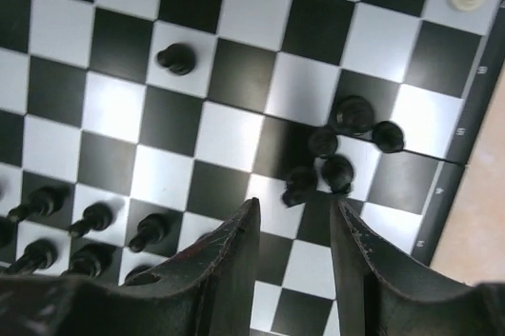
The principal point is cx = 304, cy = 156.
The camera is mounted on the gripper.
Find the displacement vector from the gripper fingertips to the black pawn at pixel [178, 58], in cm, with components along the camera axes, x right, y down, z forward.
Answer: (-5.5, -6.6, 2.5)
